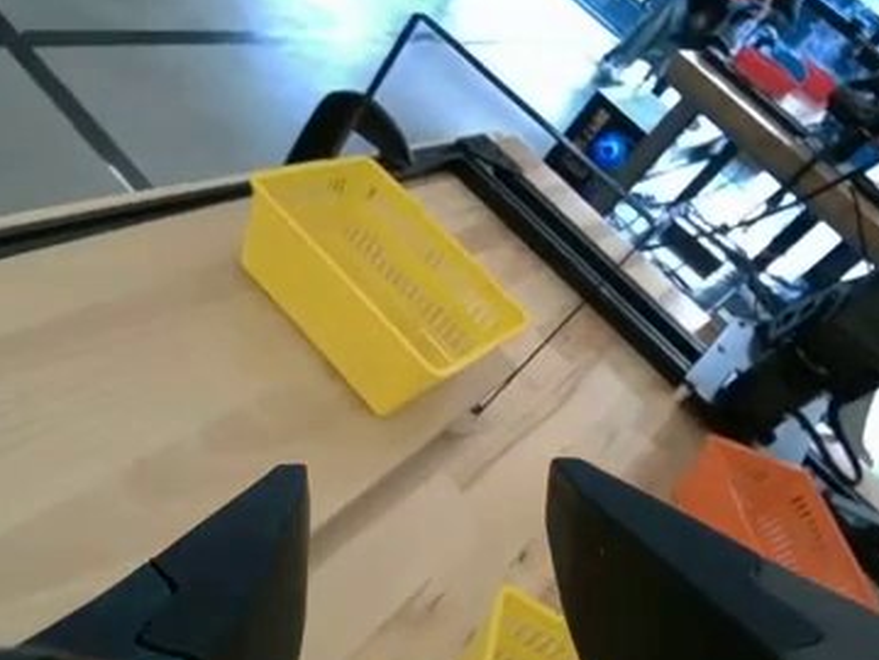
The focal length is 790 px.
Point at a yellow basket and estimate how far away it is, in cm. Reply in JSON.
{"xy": [372, 326], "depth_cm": 42.7}
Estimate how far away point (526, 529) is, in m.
0.507
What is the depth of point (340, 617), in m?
0.399
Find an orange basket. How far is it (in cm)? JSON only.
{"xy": [782, 531], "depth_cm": 61.2}
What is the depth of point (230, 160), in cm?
223.4
